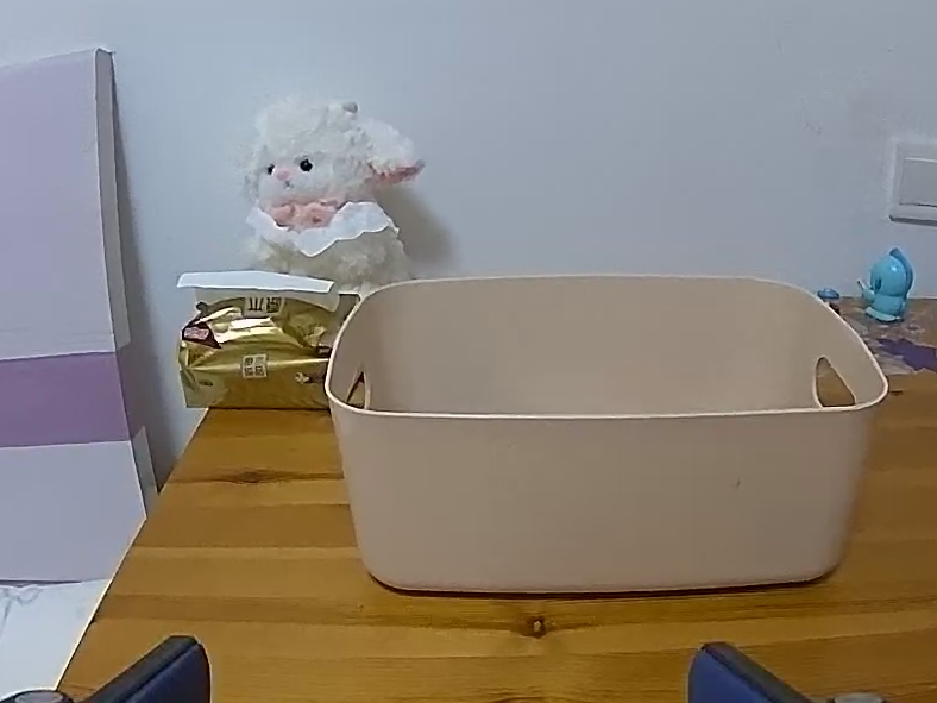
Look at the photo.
From the camera's view, the small blue figurine at 885,283 is on which side of the white plush lamb at 325,199: left or right?
right
If this image were projected onto a thin translucent screen, which side of the small blue figurine at 885,283 would the white plush lamb at 325,199 seem to be on, right or left, to someone standing behind the screen?
right
